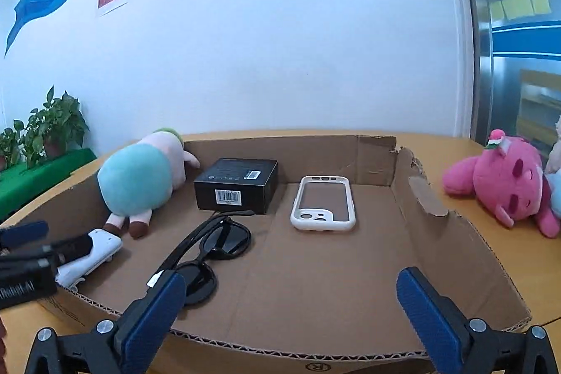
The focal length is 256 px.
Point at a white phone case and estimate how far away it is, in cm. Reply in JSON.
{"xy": [323, 205], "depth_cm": 32.1}
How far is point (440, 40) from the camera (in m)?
0.622
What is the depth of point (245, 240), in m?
0.259
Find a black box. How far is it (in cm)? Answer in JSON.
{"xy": [237, 183], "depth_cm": 30.9}
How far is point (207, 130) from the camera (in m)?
0.860
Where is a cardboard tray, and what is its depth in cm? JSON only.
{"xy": [456, 240], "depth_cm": 16.1}
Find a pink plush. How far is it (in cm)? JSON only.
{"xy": [505, 186], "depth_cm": 24.5}
